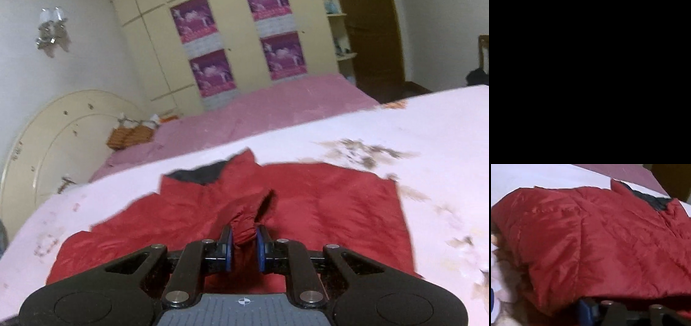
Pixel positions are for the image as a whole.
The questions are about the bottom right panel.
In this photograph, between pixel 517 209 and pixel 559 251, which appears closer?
pixel 559 251

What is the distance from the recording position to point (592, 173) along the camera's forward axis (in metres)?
0.493

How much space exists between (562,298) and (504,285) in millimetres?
69

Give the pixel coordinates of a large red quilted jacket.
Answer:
[631,245]

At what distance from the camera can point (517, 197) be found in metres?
0.225

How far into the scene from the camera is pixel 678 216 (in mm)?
407

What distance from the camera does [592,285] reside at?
0.139m

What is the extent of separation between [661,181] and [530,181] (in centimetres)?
319.3

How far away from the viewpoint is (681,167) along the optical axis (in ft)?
10.258

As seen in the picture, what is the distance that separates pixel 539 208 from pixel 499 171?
0.210 m

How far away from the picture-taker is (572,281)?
14.1cm

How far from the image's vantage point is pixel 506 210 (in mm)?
220

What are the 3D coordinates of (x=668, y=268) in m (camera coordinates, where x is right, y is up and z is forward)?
(0.065, -0.019, 0.182)

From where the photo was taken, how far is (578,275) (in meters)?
0.145

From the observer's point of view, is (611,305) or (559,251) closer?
(611,305)

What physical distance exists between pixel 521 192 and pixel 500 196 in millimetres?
74

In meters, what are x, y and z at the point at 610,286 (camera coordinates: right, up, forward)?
(0.013, -0.026, 0.143)

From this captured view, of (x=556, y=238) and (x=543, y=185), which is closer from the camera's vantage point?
(x=556, y=238)
